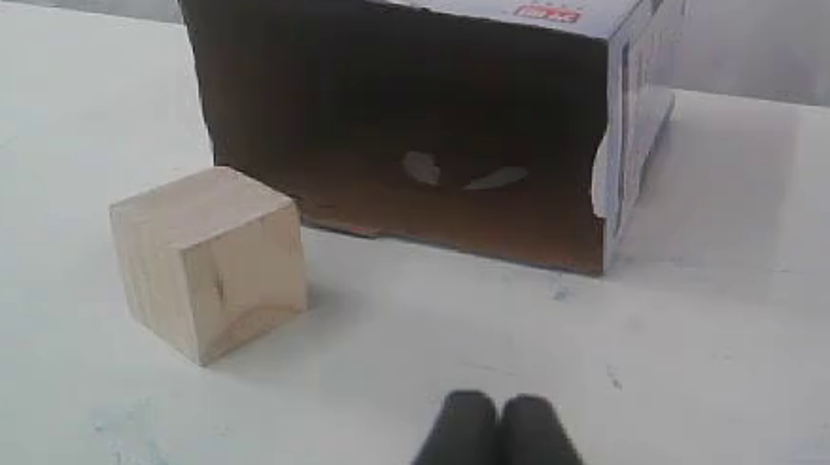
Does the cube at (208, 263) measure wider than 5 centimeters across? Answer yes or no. Yes
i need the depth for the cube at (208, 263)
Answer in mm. Roughly 407 millimeters.
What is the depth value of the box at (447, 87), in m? I'd estimate 0.694 meters.
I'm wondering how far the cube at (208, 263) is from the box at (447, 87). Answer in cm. Just about 32.2 centimeters.
